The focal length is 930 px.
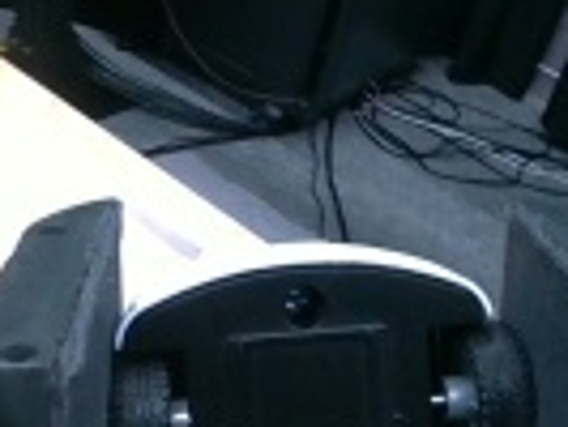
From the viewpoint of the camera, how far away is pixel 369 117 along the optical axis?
1.961 metres

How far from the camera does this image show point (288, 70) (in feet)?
5.540

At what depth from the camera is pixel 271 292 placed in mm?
92

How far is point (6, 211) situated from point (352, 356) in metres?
0.484

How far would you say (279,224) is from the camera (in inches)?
63.43

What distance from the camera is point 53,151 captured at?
0.603 metres

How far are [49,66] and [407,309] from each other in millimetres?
1689

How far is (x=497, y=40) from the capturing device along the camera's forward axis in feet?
6.945

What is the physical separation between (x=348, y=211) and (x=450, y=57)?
661 mm

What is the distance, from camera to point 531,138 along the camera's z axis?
2034 millimetres

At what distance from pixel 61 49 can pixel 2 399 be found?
171.0 cm

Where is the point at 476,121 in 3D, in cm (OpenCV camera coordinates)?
(41.3, -19.9, 203.4)

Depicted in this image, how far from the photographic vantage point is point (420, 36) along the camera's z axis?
2006 mm

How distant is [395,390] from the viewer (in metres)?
0.093

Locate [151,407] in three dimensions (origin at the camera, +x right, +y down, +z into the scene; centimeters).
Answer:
(-1.3, 1.9, 9.0)

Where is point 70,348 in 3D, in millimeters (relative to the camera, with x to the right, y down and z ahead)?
(-17, 11, 74)

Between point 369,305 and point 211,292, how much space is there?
16mm
